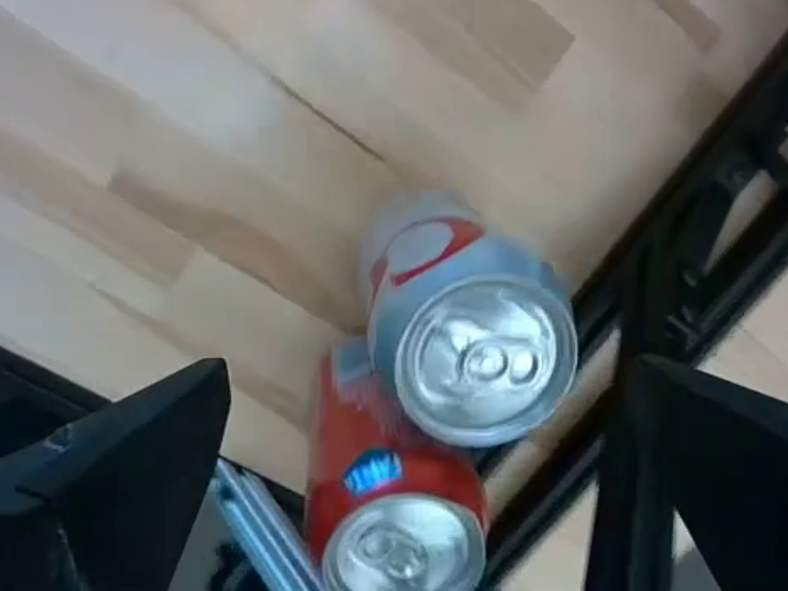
axial distance tip to the silver can @ (x=469, y=343) - 4.6 cm.
left or right the silver can @ (x=469, y=343) - Right.
the black frame rail @ (x=697, y=211) vs the red can @ (x=388, y=515) gripper proximity - The red can.
